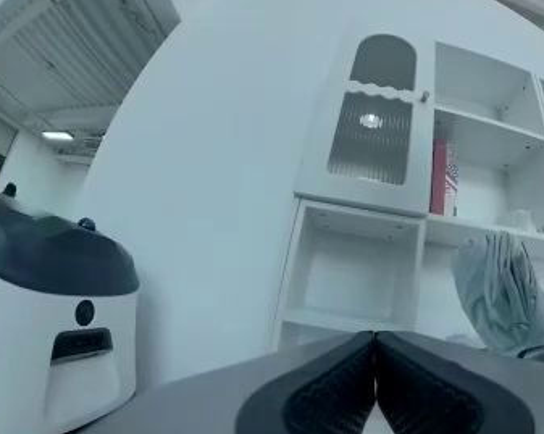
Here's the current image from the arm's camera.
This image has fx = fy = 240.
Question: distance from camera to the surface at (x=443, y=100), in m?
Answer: Maybe 0.745 m.

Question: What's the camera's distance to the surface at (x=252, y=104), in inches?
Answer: Approximately 38.4 in.

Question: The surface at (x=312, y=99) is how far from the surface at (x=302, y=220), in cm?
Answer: approx 60.2 cm

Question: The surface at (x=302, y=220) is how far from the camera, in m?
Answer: I'd estimate 0.529 m.

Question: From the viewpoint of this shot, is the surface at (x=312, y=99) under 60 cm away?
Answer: no

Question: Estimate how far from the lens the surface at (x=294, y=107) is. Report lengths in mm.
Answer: Depth: 913 mm.

